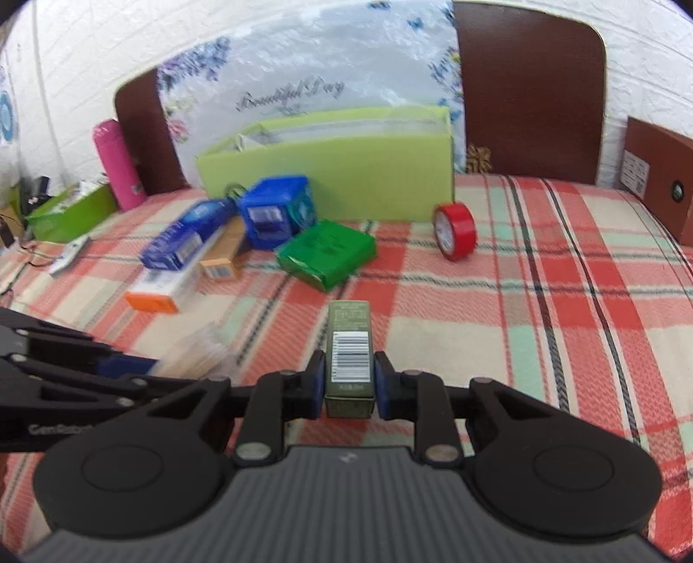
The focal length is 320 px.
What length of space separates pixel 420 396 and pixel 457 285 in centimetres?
16.9

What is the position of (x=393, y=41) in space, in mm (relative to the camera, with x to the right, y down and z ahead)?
(60, -305, 325)

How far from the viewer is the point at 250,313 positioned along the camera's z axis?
241 millimetres

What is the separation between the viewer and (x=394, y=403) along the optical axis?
0.10m

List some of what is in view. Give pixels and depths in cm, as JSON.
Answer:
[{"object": "big light green box", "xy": [338, 173], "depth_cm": 29.6}, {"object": "red tape roll", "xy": [455, 232], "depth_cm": 23.7}, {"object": "small dark green box", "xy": [349, 347], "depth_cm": 13.9}]

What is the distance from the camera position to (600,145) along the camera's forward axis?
31.8 cm

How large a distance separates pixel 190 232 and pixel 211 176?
0.09 meters

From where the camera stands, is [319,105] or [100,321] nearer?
[100,321]

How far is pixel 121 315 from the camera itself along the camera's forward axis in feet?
0.87

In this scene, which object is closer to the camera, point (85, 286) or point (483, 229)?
point (483, 229)

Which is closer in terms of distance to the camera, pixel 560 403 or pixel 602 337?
pixel 560 403

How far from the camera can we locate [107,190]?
51.9 cm

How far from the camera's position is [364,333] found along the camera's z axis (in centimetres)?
14.4

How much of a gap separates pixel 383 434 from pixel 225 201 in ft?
0.94

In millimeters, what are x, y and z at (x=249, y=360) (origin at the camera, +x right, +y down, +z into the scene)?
(-65, 54, 203)

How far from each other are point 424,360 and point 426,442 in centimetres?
13.2

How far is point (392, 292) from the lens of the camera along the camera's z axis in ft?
0.79

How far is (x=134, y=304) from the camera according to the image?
0.868 feet
